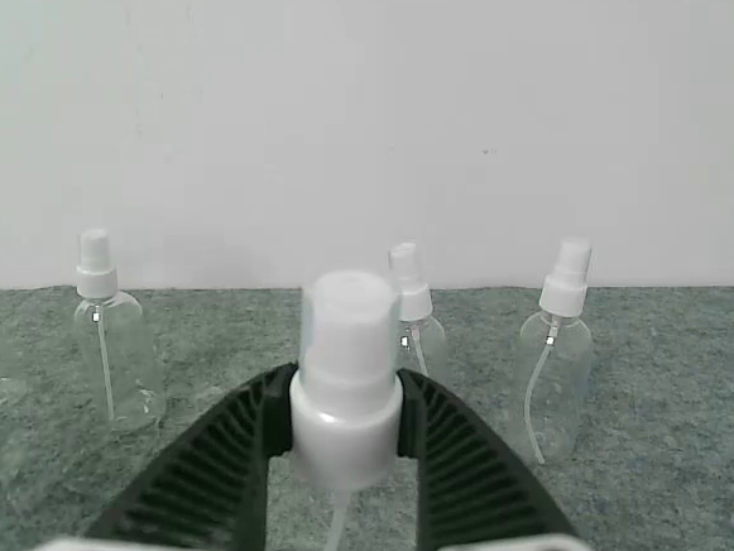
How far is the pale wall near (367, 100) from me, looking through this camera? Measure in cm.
The pale wall near (367, 100) sits about 41.6 cm away.
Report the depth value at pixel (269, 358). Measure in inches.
Around 16.4 in.
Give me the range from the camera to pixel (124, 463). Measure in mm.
It's about 345 mm away.
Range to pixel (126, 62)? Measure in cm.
That's 41.3 cm.
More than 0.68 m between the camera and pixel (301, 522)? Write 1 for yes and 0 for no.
0
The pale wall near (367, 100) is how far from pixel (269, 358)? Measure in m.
About 0.201 m.
